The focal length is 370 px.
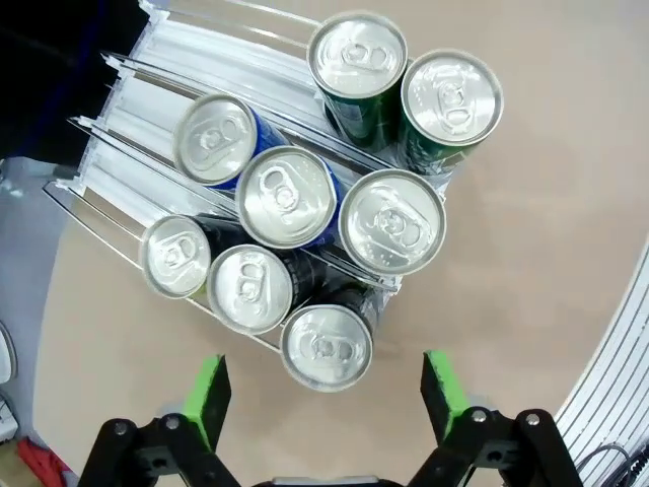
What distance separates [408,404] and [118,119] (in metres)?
0.429

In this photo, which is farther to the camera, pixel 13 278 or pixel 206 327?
pixel 13 278

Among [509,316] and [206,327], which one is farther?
[206,327]

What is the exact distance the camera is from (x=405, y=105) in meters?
0.166

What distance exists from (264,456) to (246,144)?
0.321 m

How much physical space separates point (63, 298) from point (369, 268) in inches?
16.45

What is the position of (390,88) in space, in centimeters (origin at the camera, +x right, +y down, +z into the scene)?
(3.2, -7.9, 17.0)

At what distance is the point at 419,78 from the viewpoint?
16.6 cm

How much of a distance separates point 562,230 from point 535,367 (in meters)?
0.131

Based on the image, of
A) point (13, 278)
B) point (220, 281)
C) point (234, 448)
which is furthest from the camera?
point (13, 278)

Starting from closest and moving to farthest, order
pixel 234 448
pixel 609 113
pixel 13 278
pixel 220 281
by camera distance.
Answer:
pixel 220 281
pixel 609 113
pixel 234 448
pixel 13 278

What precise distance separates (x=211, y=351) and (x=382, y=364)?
0.170 metres

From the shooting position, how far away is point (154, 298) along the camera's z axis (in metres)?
0.354

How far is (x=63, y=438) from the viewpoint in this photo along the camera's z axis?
0.399 meters

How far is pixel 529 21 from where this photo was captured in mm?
277

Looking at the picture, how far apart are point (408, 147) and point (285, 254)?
9.8cm

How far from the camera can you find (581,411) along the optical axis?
1.340 feet

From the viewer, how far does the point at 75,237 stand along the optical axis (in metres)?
0.372

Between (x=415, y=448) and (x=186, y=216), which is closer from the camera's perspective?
(x=186, y=216)

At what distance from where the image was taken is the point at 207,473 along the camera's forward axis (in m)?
0.076

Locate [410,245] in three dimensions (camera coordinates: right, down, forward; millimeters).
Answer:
(40, 0, 172)

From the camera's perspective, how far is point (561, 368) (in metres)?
0.291

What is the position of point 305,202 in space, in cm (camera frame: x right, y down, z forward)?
(-1.0, -2.1, 17.9)
